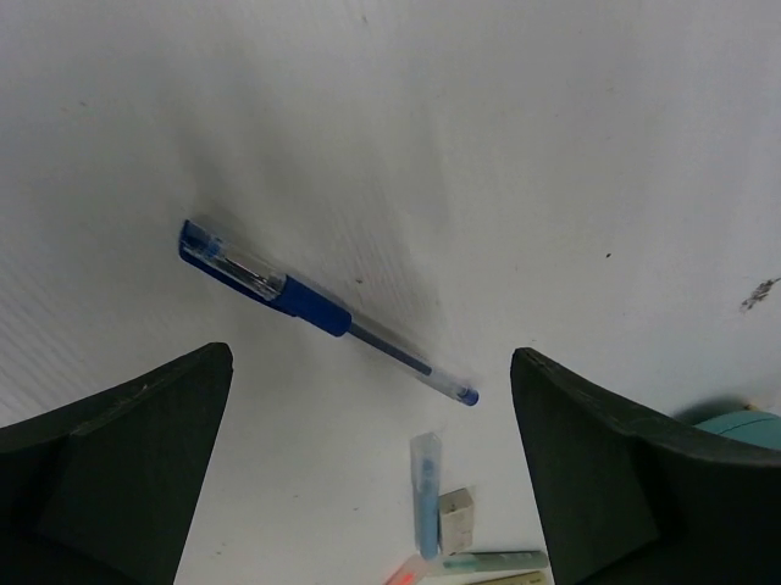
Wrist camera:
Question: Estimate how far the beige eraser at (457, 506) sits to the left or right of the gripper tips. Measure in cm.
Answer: 4.6 centimetres right

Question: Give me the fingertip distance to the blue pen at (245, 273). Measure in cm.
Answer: roughly 4.6 centimetres

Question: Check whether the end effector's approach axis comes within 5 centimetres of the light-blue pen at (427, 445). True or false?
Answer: false

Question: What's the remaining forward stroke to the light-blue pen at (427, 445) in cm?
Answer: roughly 1.4 centimetres

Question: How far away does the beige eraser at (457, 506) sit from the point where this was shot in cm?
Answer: roughly 27.0 centimetres

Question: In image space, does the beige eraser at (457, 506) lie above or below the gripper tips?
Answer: below

